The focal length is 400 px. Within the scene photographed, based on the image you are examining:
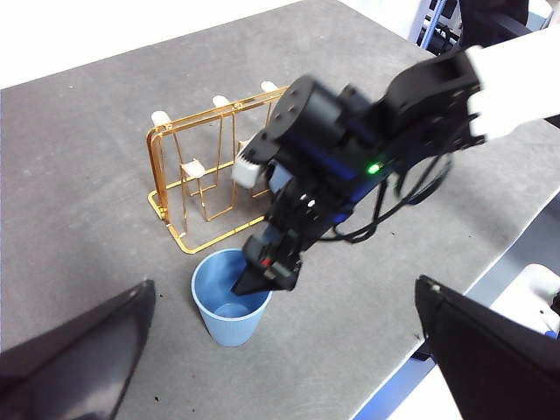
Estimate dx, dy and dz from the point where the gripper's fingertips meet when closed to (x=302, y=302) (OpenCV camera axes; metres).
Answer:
(0.021, 0.094, 0.391)

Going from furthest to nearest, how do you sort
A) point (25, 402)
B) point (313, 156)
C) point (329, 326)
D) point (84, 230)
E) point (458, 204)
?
point (458, 204), point (84, 230), point (329, 326), point (313, 156), point (25, 402)

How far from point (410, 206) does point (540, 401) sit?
594 millimetres

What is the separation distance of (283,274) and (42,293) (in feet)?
1.05

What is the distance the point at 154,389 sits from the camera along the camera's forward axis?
44.0 centimetres

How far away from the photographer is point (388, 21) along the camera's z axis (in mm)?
1434

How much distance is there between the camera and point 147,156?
65.5 centimetres

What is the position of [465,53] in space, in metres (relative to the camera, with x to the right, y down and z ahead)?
(0.127, -0.111, 0.283)

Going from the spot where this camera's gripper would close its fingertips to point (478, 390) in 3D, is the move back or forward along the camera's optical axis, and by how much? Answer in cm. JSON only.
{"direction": "back", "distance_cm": 3.3}

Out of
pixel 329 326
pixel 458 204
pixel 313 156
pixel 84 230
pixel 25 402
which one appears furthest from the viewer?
pixel 458 204

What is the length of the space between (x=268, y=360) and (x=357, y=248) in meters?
0.21

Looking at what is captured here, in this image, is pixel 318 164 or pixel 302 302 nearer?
pixel 318 164

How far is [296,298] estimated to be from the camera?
526 millimetres

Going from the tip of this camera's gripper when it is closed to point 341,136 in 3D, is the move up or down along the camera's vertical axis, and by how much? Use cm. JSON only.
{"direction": "up", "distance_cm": 8.4}

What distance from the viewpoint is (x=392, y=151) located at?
0.32m

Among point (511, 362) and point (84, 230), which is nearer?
point (511, 362)

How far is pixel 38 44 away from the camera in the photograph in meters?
0.70

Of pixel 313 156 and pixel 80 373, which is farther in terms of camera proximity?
pixel 313 156

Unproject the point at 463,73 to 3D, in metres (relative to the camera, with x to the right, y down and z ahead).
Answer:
(0.124, -0.096, 0.281)

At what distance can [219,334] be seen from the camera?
43.9 cm

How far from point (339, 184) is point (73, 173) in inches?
18.56

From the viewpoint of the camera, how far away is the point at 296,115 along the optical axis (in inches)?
11.61

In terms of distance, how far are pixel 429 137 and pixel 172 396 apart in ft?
1.23

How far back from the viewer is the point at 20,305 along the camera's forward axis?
48.0 cm

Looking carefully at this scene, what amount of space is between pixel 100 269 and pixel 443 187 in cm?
55.1

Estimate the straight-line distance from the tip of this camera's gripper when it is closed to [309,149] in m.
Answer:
0.19

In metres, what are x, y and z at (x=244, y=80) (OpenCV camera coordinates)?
(-0.086, -0.265, 0.814)
